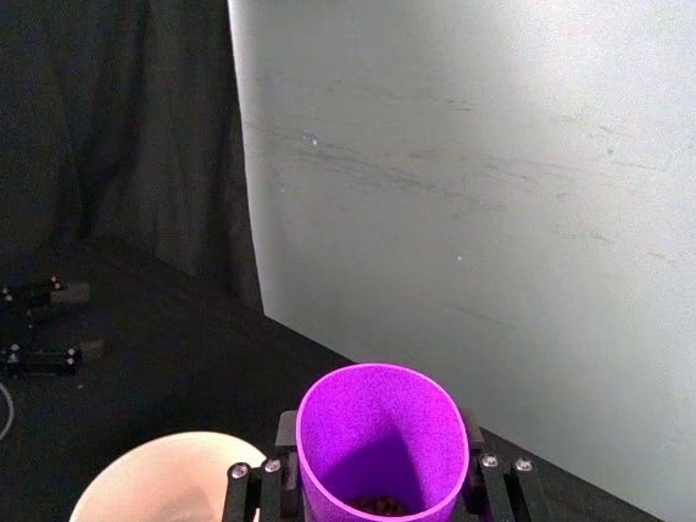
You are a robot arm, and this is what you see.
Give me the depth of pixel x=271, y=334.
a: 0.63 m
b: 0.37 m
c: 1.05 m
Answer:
a
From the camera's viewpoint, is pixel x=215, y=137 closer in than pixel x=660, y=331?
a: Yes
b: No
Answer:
b
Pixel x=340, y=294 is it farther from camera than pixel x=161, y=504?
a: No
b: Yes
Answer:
b
